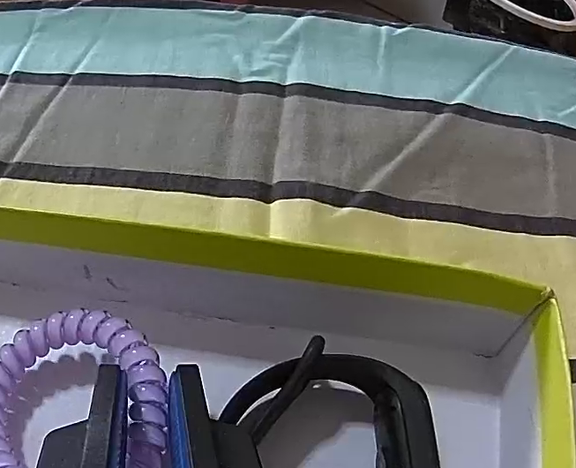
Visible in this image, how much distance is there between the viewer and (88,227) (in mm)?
127

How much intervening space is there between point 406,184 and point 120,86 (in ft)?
0.376

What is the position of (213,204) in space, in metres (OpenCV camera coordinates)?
(-0.023, -0.009, 0.172)

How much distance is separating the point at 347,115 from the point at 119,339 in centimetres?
12.0

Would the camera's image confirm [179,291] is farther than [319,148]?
No

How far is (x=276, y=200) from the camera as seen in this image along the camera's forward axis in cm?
17.5

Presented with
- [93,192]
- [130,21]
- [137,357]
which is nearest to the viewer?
[137,357]

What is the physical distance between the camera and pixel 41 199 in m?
0.167

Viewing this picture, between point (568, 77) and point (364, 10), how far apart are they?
1073 millimetres

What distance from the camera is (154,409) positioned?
117mm

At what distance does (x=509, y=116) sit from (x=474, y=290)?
0.114 metres

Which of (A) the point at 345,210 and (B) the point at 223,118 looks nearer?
(A) the point at 345,210

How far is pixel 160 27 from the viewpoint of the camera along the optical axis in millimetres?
224

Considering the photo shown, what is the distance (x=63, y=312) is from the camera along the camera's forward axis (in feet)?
0.460

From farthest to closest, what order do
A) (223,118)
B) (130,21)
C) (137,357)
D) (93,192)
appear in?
1. (130,21)
2. (223,118)
3. (93,192)
4. (137,357)

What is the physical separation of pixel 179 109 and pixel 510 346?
0.139 meters

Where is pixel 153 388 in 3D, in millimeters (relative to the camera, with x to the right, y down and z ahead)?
(-31, 37, 122)

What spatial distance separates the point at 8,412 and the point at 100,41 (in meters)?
0.164

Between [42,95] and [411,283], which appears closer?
[411,283]

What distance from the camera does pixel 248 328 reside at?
14.1 cm

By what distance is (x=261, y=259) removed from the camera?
129mm

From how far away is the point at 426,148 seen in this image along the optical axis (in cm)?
19.5

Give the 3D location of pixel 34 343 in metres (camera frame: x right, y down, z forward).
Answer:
(-0.064, 0.029, 0.127)
